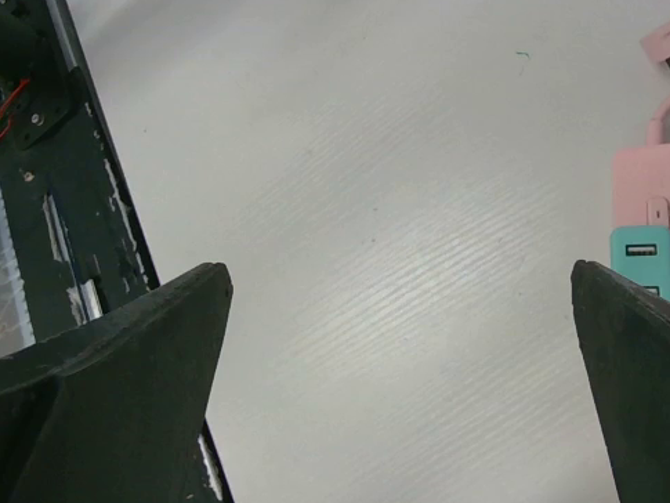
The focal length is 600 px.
Q1. Sweeping sideways from the photo's centre, which direction gets you to the edge without ever passing the adapter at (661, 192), left or right?
A1. left

Q2. Which border of the frame, right or left, lies nearest the adapter?
A2. right

